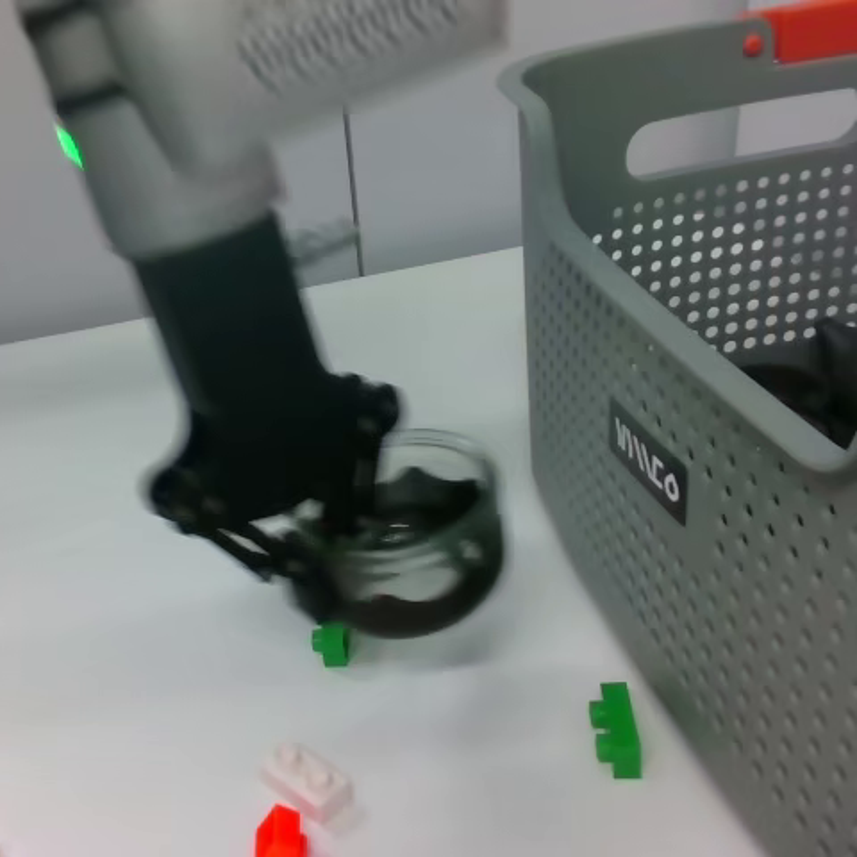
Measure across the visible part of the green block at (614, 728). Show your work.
Physical size ≈ 3.2 cm
Endpoints: (606, 684), (623, 777)
Size in the image = √((623 - 606)² + (777 - 684)²) = 95 px
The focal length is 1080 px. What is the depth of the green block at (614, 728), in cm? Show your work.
Distance = focal length · physical size / size in the image = 1080 · 3.2 / 95 = 36.4 cm
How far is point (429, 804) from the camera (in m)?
0.38
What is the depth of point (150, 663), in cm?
45.3
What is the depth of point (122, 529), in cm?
53.4
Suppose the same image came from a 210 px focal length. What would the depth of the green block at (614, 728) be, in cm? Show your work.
Distance = focal length · physical size / size in the image = 210 · 3.2 / 95 = 7.1 cm
